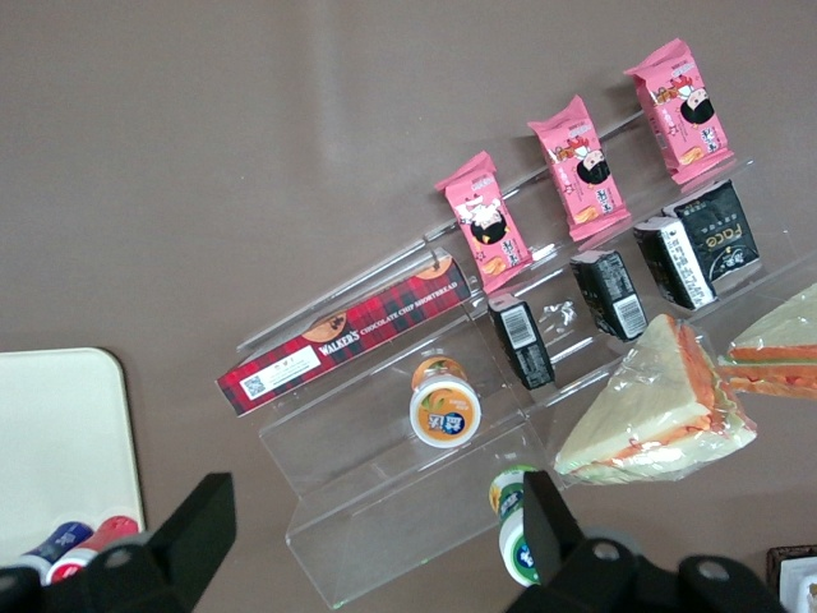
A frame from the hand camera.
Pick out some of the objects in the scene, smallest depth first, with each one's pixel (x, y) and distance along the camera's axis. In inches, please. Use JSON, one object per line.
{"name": "wrapped sandwich", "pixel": [665, 413], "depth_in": 12.0}
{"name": "wrapped sandwich", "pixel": [776, 355], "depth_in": 13.5}
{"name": "white orange round container", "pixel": [444, 410], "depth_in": 14.9}
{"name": "small black box", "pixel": [664, 243], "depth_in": 15.2}
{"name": "small black box", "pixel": [603, 279], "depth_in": 15.3}
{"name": "small black box", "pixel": [513, 321], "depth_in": 15.6}
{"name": "small black box", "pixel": [715, 222], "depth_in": 16.0}
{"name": "red plaid cookie box", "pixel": [377, 319], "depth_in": 16.9}
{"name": "pink snack packet", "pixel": [669, 84], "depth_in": 17.5}
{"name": "pink snack packet", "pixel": [569, 142], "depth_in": 17.8}
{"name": "pink snack packet", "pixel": [499, 252], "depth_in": 18.3}
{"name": "white plastic tray", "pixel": [67, 448], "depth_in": 22.3}

